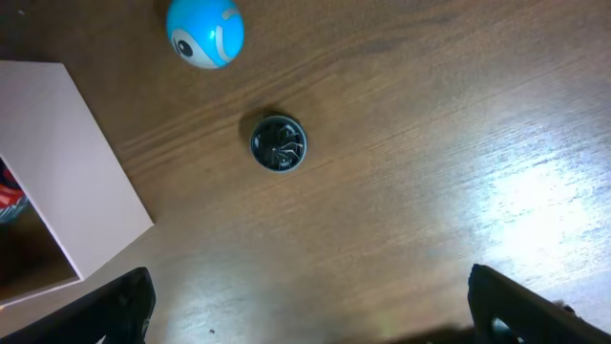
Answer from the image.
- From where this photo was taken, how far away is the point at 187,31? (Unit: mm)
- The point at 187,31 sits about 227 mm away.
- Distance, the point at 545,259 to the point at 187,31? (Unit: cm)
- 39.3 cm
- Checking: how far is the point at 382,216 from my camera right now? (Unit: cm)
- That's 31.7 cm.
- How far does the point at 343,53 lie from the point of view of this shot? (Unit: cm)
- Its depth is about 27.5 cm.
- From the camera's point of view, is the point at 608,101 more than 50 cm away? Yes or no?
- No.
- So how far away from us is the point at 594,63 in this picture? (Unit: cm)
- Estimated at 25.6 cm.
